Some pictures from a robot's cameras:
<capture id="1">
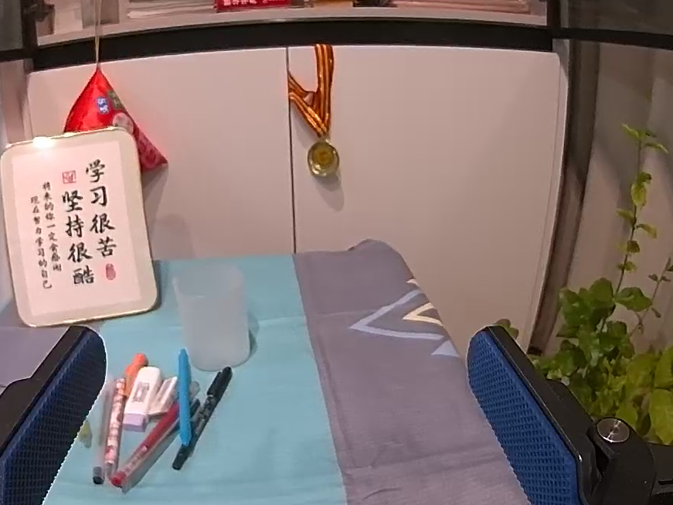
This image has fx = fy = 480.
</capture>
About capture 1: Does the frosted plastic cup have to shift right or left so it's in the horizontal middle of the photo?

right

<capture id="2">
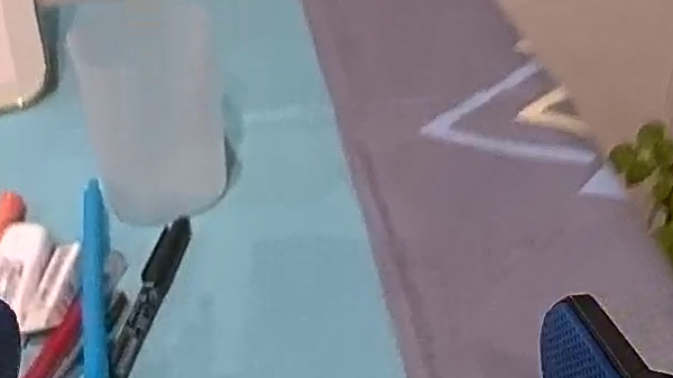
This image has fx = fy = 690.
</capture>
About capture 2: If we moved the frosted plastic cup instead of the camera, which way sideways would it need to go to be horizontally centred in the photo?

right

